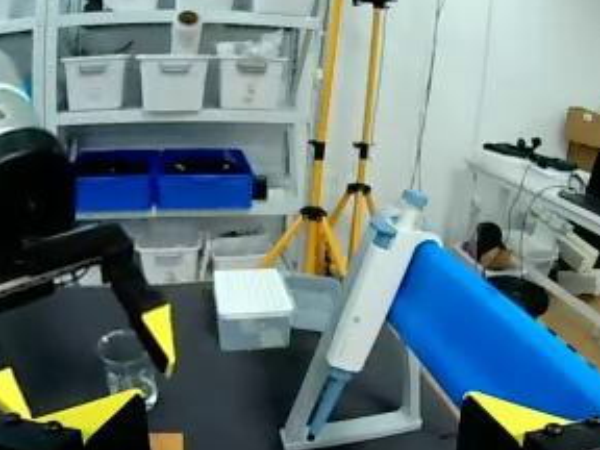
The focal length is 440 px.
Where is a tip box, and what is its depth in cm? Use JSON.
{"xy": [253, 307], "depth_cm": 60.1}
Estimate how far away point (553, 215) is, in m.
2.827
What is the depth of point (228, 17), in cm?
160.1
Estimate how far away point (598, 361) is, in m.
1.831
